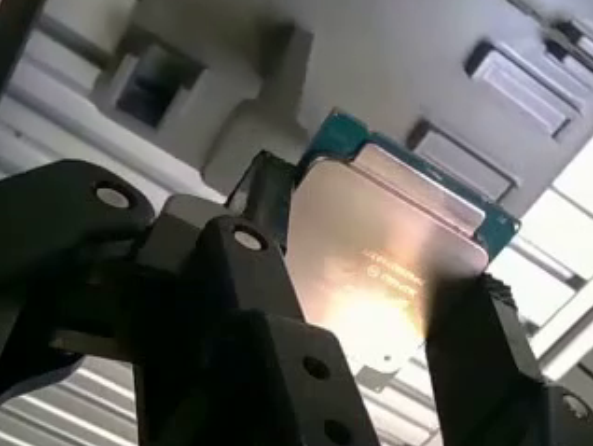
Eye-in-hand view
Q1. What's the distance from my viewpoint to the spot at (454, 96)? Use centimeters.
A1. 35.9cm

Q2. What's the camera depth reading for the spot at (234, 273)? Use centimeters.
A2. 10.0cm

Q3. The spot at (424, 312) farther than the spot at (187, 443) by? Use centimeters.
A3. 6.3cm

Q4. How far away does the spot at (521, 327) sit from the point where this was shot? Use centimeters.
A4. 13.7cm

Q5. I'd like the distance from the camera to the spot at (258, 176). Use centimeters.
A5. 13.9cm

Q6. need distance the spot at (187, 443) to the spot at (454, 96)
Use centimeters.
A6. 29.9cm

